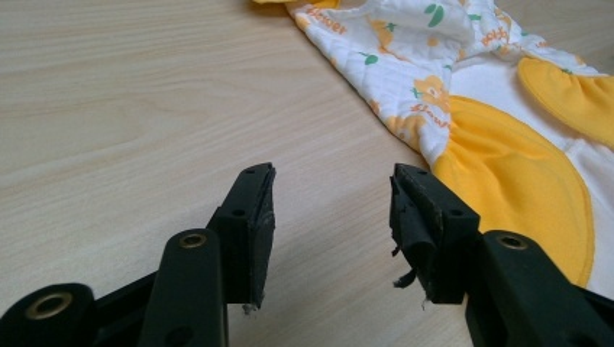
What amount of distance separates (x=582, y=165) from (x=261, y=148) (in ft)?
0.617

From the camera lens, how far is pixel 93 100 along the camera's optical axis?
5.87 inches

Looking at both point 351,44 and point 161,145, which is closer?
point 161,145

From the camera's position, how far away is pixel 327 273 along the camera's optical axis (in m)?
0.122

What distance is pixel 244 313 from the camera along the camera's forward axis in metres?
0.109

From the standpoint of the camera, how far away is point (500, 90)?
213mm

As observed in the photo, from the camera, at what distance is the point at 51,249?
0.359 ft

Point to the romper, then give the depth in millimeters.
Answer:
[500,145], 171 millimeters

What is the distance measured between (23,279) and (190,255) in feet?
0.269

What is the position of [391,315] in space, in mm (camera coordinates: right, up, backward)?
(32, -53, -117)

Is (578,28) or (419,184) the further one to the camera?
(578,28)

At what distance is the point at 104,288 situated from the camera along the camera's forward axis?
0.105 meters

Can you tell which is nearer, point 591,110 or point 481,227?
point 481,227

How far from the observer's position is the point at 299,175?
146mm

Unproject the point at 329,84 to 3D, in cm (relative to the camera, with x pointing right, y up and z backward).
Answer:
(1.3, 5.3, -18.7)

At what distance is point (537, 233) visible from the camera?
13.7 cm

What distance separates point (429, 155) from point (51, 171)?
168mm
